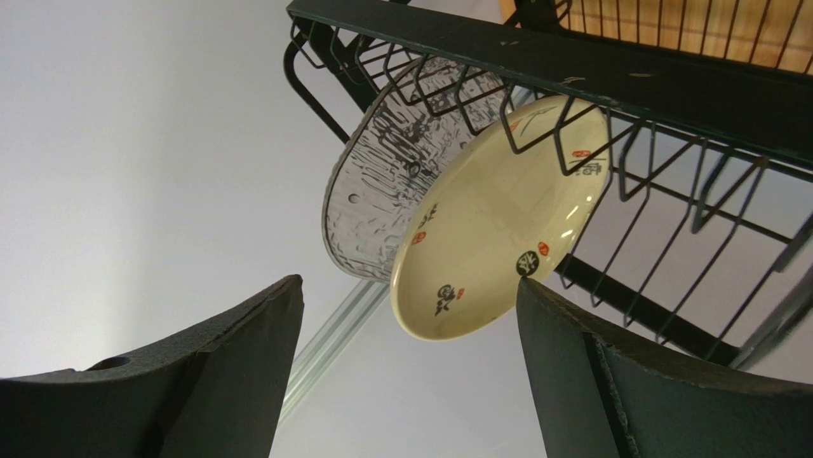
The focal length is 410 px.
Is the dish rack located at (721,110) less than 7 in from the gripper's fingertips? (yes/no)

Yes.

How should I move, left or right, to get my gripper in line with the cream plate located at (503,210)?

I'm going with right.

Determine if the end effector, advanced 7.1 in along its pointing direction, would still be short of the cream plate located at (503,210). (yes/no)

No.

